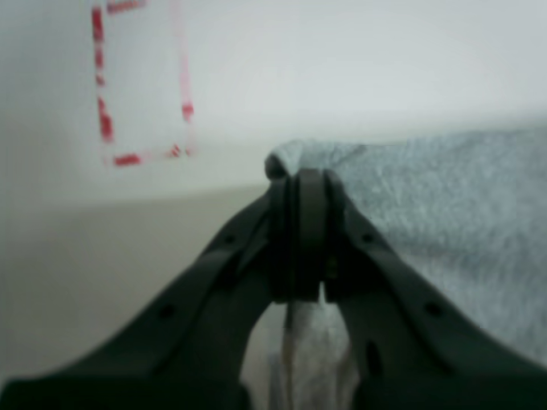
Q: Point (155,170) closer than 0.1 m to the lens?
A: no
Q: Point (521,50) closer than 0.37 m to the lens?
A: yes
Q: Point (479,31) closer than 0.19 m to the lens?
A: no
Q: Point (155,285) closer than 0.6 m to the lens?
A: yes
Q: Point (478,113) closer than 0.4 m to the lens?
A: yes
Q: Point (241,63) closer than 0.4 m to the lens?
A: yes
